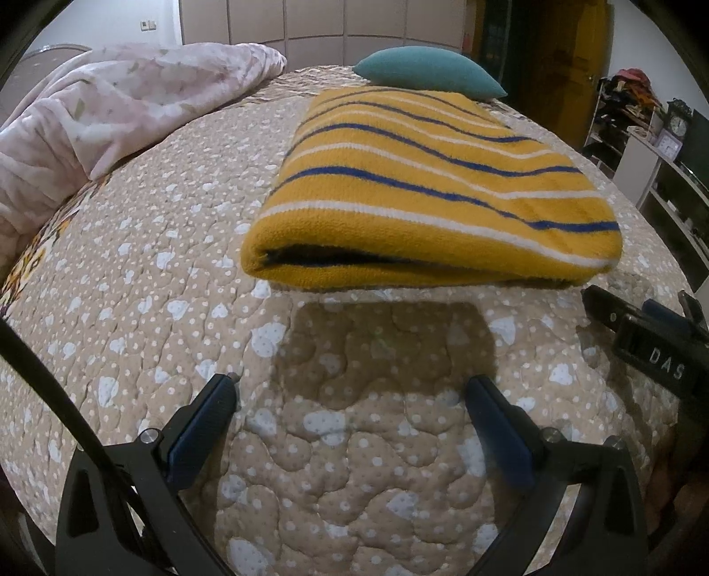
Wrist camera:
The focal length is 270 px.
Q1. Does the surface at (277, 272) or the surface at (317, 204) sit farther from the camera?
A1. the surface at (277, 272)

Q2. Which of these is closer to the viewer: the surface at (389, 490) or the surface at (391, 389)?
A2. the surface at (389, 490)

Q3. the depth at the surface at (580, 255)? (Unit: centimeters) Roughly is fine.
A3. roughly 11 cm

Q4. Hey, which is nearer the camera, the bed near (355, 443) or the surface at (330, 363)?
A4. the bed near (355, 443)

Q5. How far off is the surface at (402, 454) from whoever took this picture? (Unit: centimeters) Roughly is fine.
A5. roughly 9 cm

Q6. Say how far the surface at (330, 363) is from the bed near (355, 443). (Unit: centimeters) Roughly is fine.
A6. roughly 4 cm

